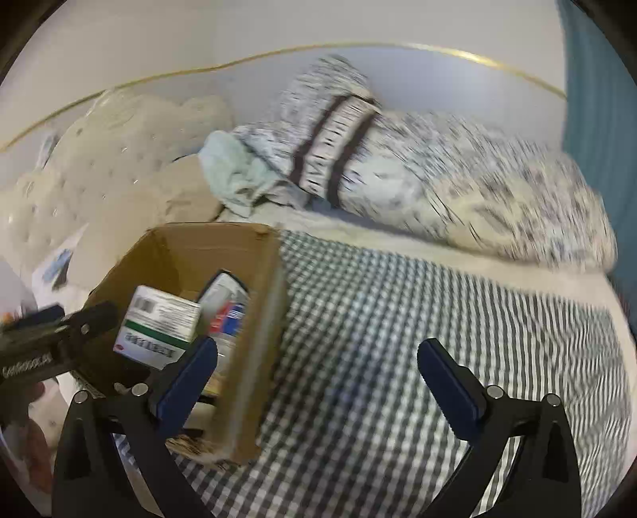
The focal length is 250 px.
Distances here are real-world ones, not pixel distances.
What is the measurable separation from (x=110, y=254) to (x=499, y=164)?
101.0cm

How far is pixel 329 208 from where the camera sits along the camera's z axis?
0.677 m

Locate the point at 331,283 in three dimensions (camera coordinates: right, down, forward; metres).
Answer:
(0.023, 0.029, 0.439)

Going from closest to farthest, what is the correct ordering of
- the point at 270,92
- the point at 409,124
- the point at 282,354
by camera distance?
the point at 282,354
the point at 409,124
the point at 270,92

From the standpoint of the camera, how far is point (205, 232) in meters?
0.334

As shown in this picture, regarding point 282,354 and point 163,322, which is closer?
point 163,322

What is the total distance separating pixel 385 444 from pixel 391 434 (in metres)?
0.014

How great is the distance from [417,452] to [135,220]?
68.5 cm

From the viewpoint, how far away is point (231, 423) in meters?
0.157

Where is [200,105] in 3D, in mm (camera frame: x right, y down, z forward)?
(-739, -1010, 1154)

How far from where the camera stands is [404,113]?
70.8cm

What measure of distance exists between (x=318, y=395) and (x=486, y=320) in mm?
312

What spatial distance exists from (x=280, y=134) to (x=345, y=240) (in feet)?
1.045

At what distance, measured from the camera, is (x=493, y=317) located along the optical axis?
355 mm

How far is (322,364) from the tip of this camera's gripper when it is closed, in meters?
0.209

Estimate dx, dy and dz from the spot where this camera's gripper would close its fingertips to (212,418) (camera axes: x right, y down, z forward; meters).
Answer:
(-0.079, 0.074, 0.015)

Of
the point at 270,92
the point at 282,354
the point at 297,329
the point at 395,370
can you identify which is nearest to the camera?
the point at 395,370

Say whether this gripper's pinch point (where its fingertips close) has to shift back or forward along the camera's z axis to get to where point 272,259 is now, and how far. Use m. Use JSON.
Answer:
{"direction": "forward", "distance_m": 0.150}

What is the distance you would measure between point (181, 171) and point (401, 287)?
26.35 inches

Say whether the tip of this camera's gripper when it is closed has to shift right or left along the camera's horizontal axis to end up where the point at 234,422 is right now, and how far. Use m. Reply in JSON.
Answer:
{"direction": "left", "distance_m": 0.069}

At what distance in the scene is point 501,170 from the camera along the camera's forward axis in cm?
50.8

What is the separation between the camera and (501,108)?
2.383ft

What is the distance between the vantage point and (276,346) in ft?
1.043

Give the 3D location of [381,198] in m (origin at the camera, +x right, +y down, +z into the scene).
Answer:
(0.128, -0.142, 0.477)

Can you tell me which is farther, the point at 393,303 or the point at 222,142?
the point at 222,142

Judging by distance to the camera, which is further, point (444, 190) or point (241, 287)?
point (444, 190)

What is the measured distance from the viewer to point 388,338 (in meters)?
0.348
